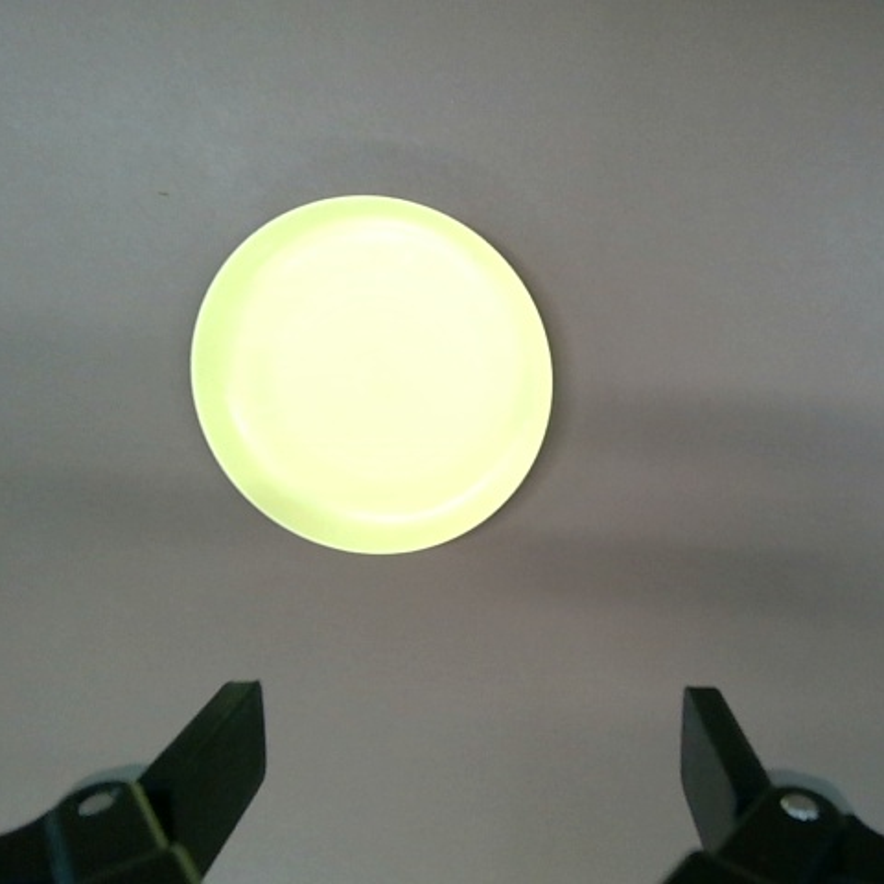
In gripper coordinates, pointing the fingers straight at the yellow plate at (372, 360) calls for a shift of 0.068 m to the left and 0.079 m up.
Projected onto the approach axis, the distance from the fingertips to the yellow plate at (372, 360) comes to 0.218 m.
